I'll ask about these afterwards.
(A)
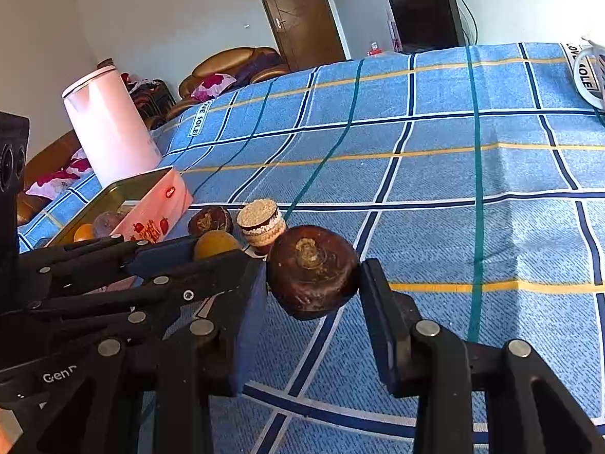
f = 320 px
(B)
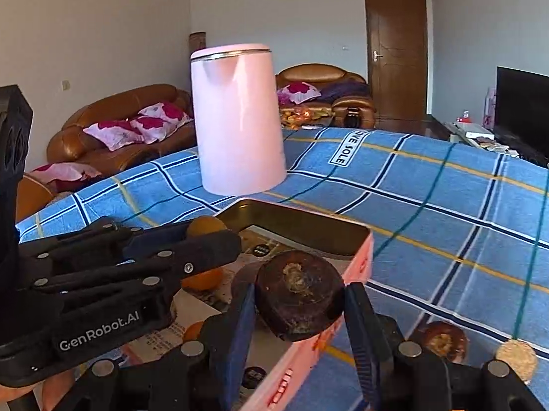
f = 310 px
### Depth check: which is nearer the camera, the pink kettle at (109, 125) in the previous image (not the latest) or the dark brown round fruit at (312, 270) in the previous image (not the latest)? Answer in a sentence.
The dark brown round fruit is the nearer one.

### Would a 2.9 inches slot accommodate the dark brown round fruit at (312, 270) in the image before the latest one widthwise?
yep

